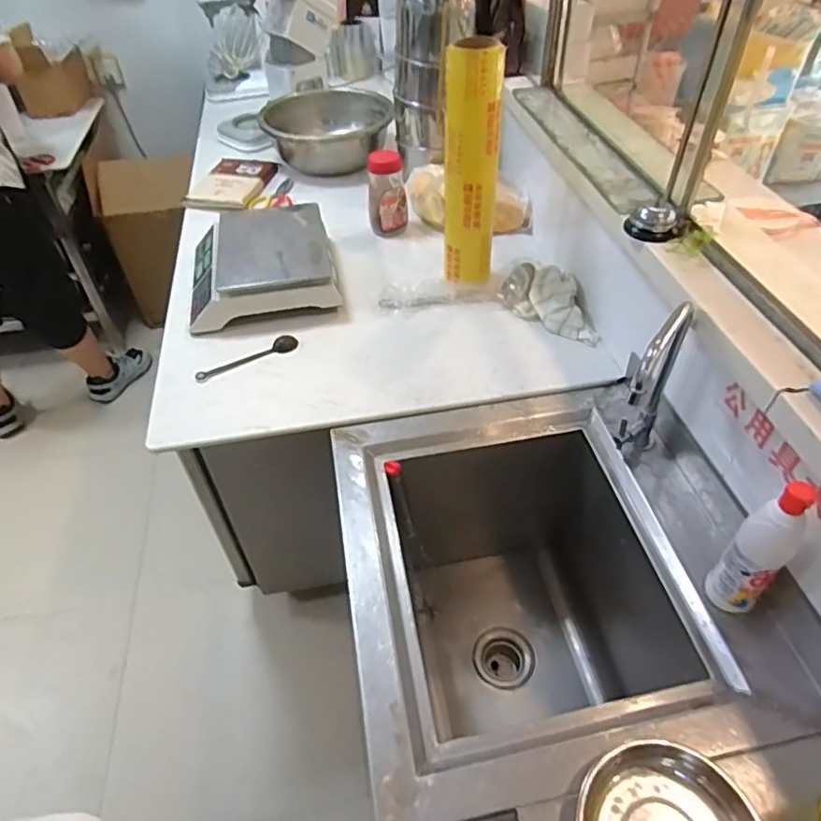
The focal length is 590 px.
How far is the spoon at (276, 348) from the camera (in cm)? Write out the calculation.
Opposite edges: (195, 379), (297, 339)
Real span across the view ≈ 21.9 cm
Span in the image = √((297 − 195)² + (379 − 339)²) = 110 px
Depth = focal length × real span / span in the image = 590 × 21.9 / 110 = 117.5 cm
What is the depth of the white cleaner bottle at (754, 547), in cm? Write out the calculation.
Opposite edges: (813, 485), (715, 607)
Real span across the view ≈ 19.2 cm
Span in the image = √((813 − 715)² + (607 − 485)²) = 156 px
Depth = focal length × real span / span in the image = 590 × 19.2 / 156 = 72.6 cm
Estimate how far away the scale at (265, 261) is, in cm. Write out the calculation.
Opposite edges: (193, 277), (332, 251)
Real span across the view ≈ 32.5 cm
Span in the image = √((332 − 193)² + (277 − 251)²) = 141 px
Depth = focal length × real span / span in the image = 590 × 32.5 / 141 = 136.0 cm
